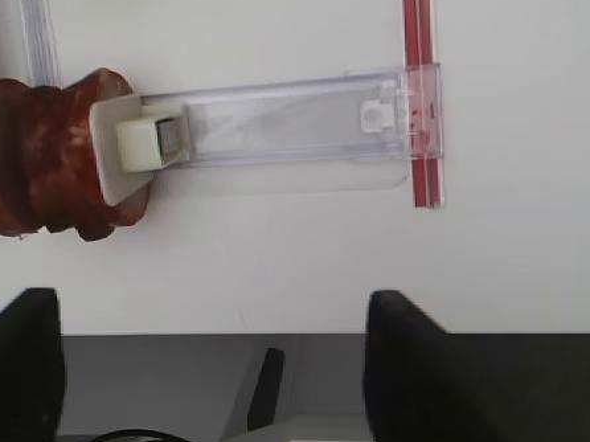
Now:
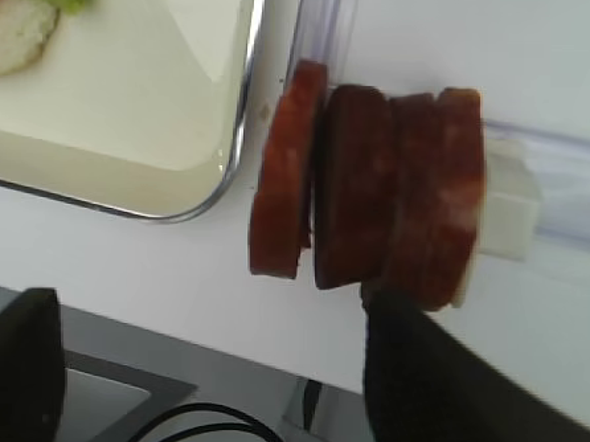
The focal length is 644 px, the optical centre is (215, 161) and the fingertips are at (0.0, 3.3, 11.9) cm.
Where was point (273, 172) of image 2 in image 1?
out of view
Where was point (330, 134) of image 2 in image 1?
[18, 121]
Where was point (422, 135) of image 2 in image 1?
[64, 102]
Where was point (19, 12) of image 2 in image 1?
out of view
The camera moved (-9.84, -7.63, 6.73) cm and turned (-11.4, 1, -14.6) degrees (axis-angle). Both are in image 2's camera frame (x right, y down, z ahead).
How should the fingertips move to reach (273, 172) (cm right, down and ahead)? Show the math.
In image 1: out of view, so can't triangulate
Depth ≈ 15.8 cm
Right of the camera = (x − centre x) × depth / focal length = (273 − 215) × 15.8 / 644 = 1.4 cm
Down from the camera = (y − centre y) × depth / focal length = (172 − 161) × 15.8 / 644 = 0.3 cm
Offset = (right, down, depth) − fingertips = (1.4, 0.3, 15.8) − (0.0, 3.3, 11.9) = (1.4, -3.0, 3.9) cm
Would closing now pinch that exact spot? no
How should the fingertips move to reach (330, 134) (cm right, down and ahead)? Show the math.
In image 1: (18, 121)
Lens distortion: small
Corrected for the turn = (18, 121) rotated by (11.4, -1, 14.6) degrees = (31, -63)
Parallax in x = 31 − 330 = -299 px
Pixels from centre = 31 − 215 = -184 px
Depth = (focal length × move right − pixels from centre × move ahead) / parallax = (644 × (-9.84) − (-184) × 6.73) / (-299) = (-6336.96 − (-1238.32)) / (-299) = -5098.64 / (-299) = 17.1 cm
Right of the camera = (x − centre x) × depth / focal length = (330 − 215) × 17.1 / 644 = 3.1 cm
Down from the camera = (y − centre y) × depth / focal length = (134 − 161) × 17.1 / 644 = -0.7 cm
Offset = (right, down, depth) − fingertips = (3.1, -0.7, 17.1) − (0.0, 3.3, 11.9) = (3.1, -4.0, 5.2) cm
Would closing now pinch that exact spot? no
